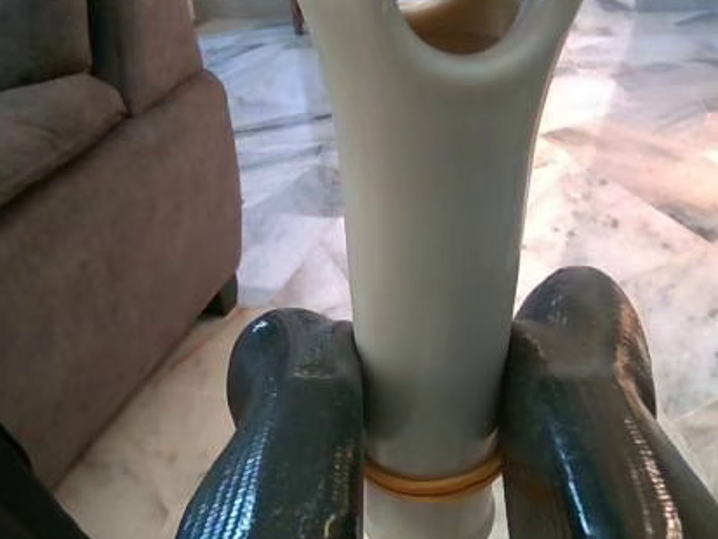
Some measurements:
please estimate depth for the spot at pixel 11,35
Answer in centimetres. 88.7 cm
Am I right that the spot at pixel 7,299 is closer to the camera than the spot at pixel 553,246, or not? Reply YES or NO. YES
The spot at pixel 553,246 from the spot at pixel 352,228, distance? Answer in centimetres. 141.4 cm
